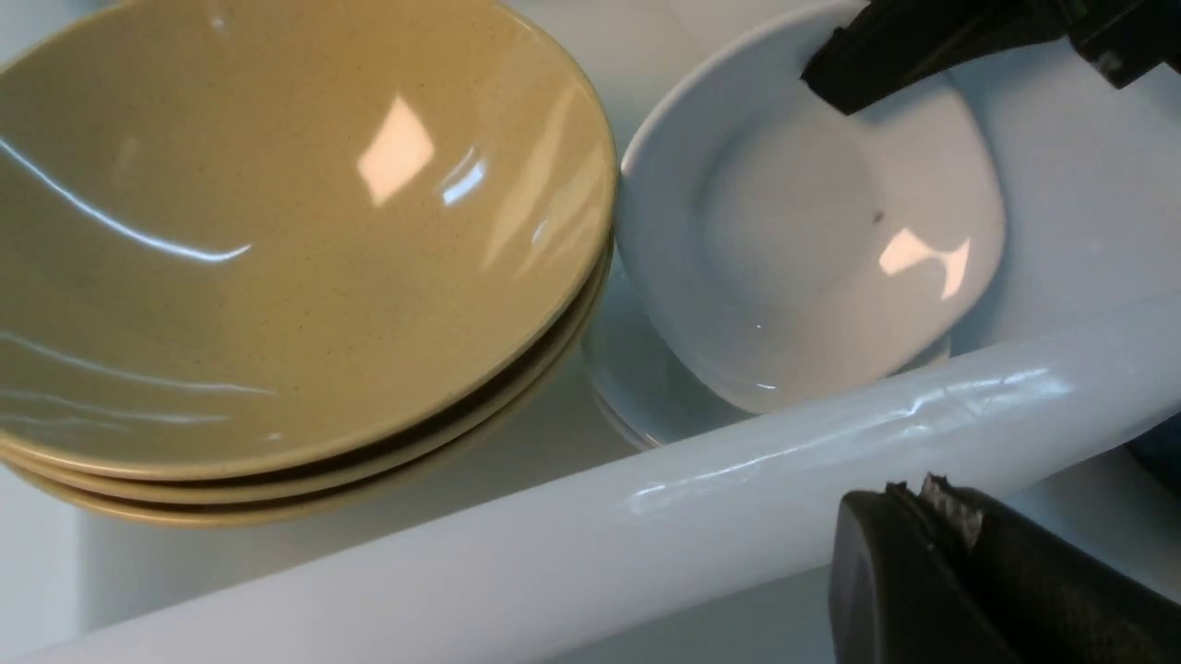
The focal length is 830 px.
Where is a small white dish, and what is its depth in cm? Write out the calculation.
Position in the image: (809, 219)
Edge pixels: (656, 326), (960, 95)
Size in the image = sqrt((960 - 656)**2 + (326 - 95)**2) = 382 px
Real size ~ 12.6 cm
Depth = focal length * real size / size in the image = 830 * 12.6 / 382 = 27.4 cm
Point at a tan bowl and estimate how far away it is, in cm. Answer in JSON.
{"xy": [309, 171], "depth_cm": 33.8}
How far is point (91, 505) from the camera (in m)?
0.21
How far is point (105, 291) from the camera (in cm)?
29.0
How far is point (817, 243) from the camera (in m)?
0.30
